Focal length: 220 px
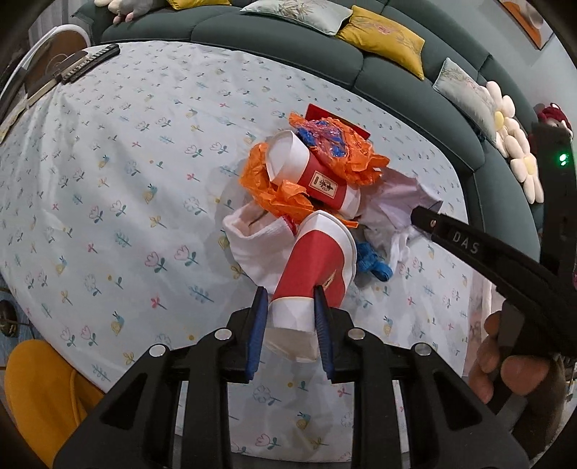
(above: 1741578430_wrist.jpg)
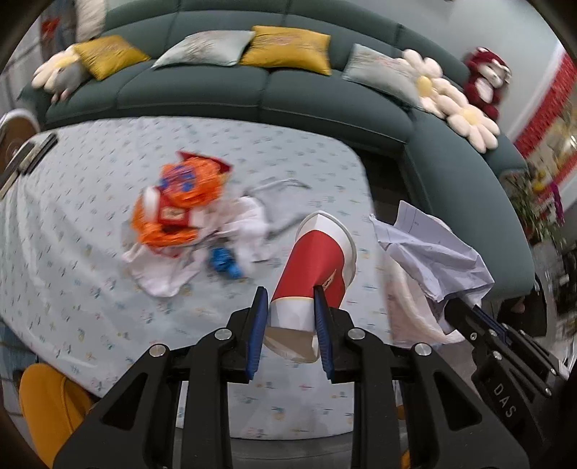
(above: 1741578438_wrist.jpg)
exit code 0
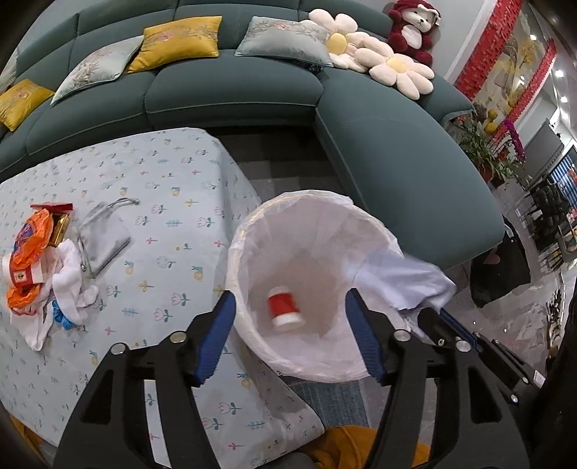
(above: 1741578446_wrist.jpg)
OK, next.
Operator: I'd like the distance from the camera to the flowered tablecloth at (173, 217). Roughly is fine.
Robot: Approx. 0.28 m.
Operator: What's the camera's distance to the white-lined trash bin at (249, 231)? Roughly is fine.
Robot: Approx. 0.26 m.
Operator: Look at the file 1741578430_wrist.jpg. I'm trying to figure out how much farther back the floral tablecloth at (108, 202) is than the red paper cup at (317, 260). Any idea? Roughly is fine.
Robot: Approx. 0.05 m.
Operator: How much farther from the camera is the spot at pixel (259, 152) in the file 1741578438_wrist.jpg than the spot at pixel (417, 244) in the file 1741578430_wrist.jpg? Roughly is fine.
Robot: 0.16 m.
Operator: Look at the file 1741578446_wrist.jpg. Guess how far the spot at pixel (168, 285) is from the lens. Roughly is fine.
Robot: Approx. 0.23 m.
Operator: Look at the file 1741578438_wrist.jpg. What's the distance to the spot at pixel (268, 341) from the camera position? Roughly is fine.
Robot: Approx. 0.13 m.
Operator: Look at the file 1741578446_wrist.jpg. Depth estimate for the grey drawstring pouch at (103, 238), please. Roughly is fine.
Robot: Approx. 0.23 m.
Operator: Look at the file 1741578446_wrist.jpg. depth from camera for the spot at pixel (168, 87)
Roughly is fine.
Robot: Approx. 0.59 m.
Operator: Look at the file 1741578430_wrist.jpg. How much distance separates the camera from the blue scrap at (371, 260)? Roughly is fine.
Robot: Approx. 0.21 m.
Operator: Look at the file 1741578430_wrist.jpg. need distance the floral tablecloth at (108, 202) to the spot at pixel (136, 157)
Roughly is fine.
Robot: Approx. 0.07 m.
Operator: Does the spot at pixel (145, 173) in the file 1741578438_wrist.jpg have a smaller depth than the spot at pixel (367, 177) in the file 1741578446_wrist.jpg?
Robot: Yes.
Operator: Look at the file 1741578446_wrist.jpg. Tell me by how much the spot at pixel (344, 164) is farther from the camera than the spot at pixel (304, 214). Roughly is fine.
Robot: Approx. 0.31 m.
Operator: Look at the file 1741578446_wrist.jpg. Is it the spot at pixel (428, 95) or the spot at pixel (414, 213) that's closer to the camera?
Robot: The spot at pixel (414, 213).
